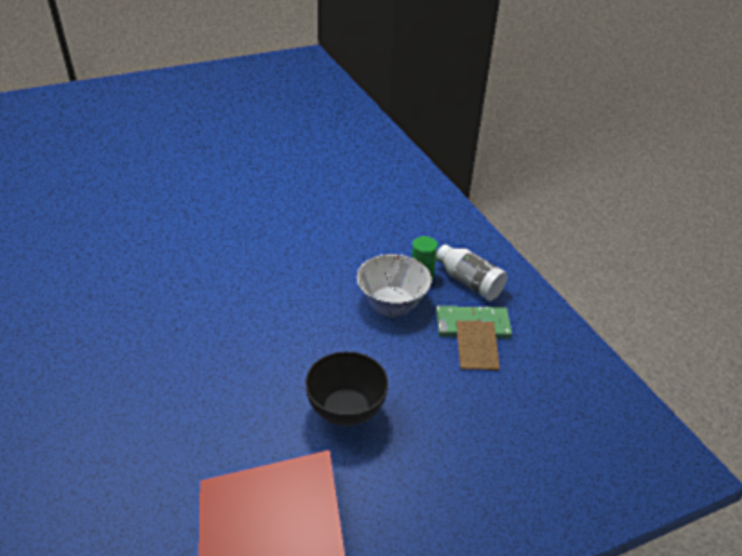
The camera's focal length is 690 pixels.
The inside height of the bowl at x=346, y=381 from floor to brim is 5.0 cm.
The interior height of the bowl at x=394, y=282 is 4.8 cm.
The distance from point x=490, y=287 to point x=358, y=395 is 28.2 cm.
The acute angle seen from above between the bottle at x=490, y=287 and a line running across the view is 45°.
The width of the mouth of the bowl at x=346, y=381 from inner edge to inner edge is 10.3 cm.
